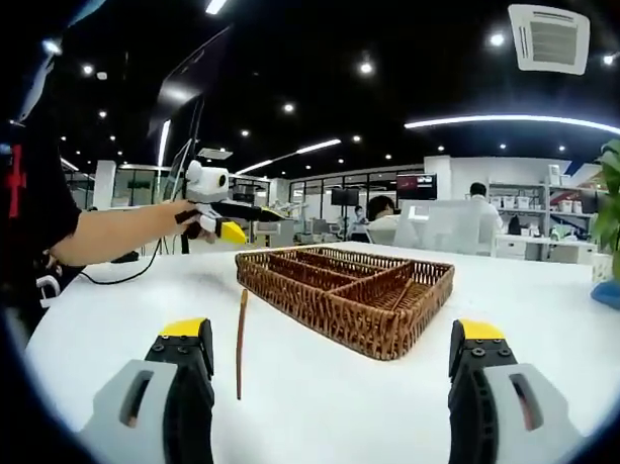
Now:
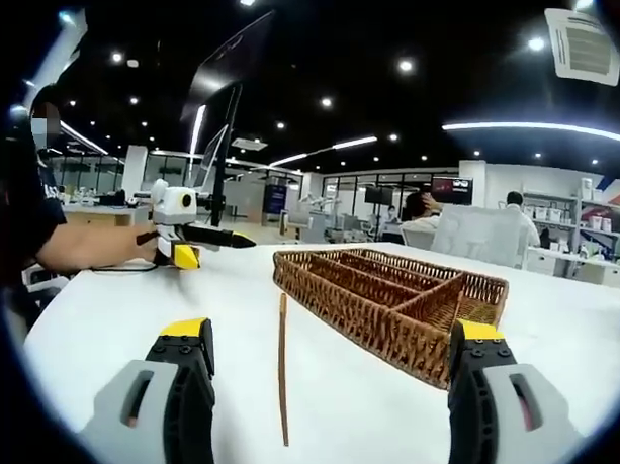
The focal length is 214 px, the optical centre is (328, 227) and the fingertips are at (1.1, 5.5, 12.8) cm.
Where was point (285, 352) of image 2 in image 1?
[243, 335]
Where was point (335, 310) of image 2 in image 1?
[285, 298]
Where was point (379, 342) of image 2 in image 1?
[320, 321]
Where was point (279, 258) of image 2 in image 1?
[241, 259]
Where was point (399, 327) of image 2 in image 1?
[332, 305]
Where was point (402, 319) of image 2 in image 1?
[335, 299]
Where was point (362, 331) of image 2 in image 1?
[306, 313]
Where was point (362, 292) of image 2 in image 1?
[313, 283]
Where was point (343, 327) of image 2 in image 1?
[292, 311]
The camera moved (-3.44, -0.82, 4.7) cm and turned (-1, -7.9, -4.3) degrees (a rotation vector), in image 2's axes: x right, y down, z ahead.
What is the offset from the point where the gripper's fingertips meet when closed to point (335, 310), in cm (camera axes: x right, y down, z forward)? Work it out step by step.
Same point in image 1: (285, 298)
Lens distortion: too large to triangulate
Estimated depth ~ 23.3 cm
Right of the camera ~ 0.8 cm
Down from the camera ~ 9.6 cm
Offset = (right, down, depth) - fingertips = (0.8, 9.6, 23.3) - (1.1, 5.5, 12.8) = (-0.3, 4.1, 10.5) cm
Between the fingers? no
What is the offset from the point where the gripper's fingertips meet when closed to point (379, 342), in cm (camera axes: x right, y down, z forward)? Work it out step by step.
Same point in image 1: (320, 321)
Lens distortion: too large to triangulate
Estimated depth ~ 18.1 cm
Right of the camera ~ 5.0 cm
Down from the camera ~ 11.1 cm
Offset = (right, down, depth) - fingertips = (5.0, 11.1, 18.1) - (1.1, 5.5, 12.8) = (3.9, 5.6, 5.3) cm
Between the fingers? no
